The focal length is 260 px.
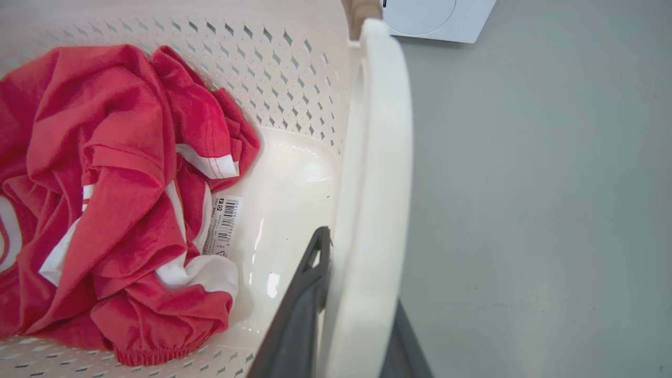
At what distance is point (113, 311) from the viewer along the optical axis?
5.66 inches

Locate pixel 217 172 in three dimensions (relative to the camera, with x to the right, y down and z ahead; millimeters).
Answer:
(-87, -12, 188)

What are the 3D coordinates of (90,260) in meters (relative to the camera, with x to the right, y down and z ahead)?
(-0.134, 0.039, 0.135)

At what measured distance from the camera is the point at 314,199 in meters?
0.202

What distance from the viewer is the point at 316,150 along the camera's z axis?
0.205 metres

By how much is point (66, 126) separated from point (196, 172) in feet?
0.248

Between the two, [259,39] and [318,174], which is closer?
[259,39]

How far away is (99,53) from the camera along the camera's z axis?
14.7 centimetres

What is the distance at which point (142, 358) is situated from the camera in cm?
14.4

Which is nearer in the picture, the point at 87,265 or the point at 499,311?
the point at 87,265

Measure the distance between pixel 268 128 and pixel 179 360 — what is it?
167 millimetres

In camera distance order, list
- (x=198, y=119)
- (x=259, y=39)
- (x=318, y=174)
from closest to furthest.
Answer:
(x=259, y=39) → (x=198, y=119) → (x=318, y=174)

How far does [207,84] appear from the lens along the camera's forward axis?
0.575 ft

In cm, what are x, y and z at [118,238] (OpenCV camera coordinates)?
(-12.0, 2.7, 13.8)

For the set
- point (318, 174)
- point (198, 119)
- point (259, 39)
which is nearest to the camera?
point (259, 39)

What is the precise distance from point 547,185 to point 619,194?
5.1 centimetres

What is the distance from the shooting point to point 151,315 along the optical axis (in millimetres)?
147

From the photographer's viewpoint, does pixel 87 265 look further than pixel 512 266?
No

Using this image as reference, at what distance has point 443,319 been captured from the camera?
0.596 ft

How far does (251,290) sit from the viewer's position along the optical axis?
0.188 m

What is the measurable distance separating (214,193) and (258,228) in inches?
1.72

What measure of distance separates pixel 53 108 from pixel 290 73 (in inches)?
5.63

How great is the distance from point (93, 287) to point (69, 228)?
0.039 meters
